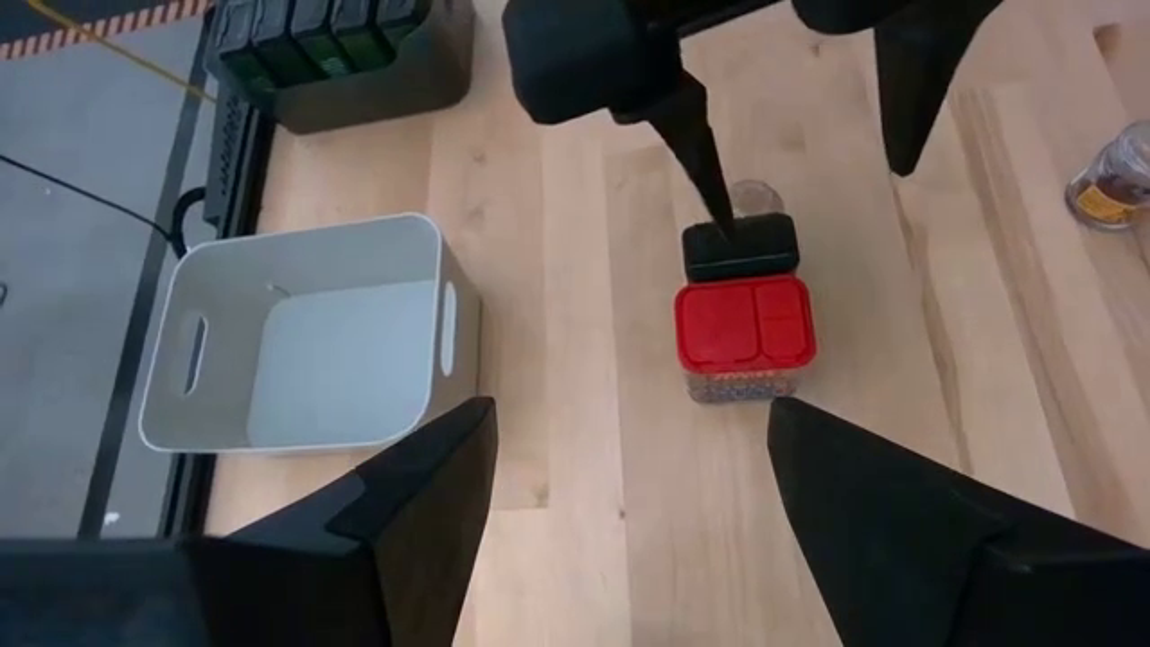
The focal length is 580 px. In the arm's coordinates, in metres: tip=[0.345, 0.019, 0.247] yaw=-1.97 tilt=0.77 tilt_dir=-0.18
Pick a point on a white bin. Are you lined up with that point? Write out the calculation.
White bin: at (297, 342)
Going straight down, the gripper lands at: (693, 528)
Error right in the image ≈ -0.282 m
Error up in the image ≈ 0.137 m
Image right, in the arm's axes = (cos(yaw), sin(yaw)) = (cos(-1.97), sin(-1.97)) = (-0.389, -0.921)
Image up, in the arm's axes = (-sin(yaw), cos(yaw)) = (0.921, -0.389)
Move = error right × image right + error up × image up = -0.282 × (-0.389, -0.921) + 0.137 × (0.921, -0.389) = (0.236, 0.206) m
Target = tip + move = (0.345, 0.019) + (0.236, 0.206) = (0.581, 0.225) m
Distance to move = √(0.236² + 0.206²) = 0.313 m
Lined up (within 0.02 m)? 0.313 ≥ 0.02, so no
